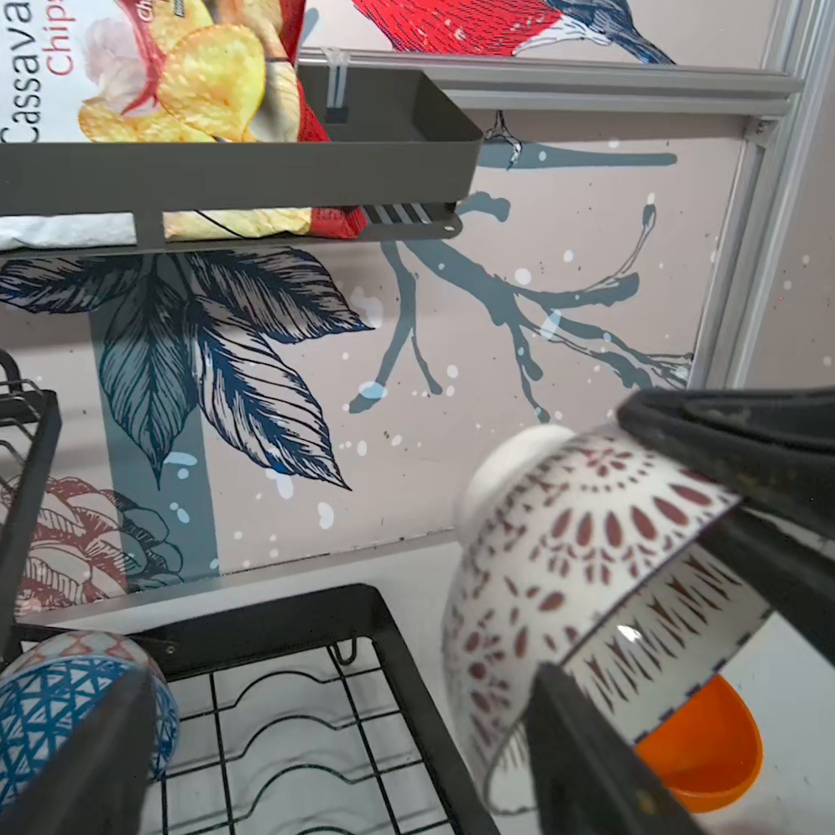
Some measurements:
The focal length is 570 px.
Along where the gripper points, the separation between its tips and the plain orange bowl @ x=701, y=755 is 15.5 cm.
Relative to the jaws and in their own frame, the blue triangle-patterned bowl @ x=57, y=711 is 15.0 cm left, 20.5 cm down and 13.1 cm forward.
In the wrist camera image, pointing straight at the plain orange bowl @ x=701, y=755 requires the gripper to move down.
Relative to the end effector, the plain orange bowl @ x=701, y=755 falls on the right.
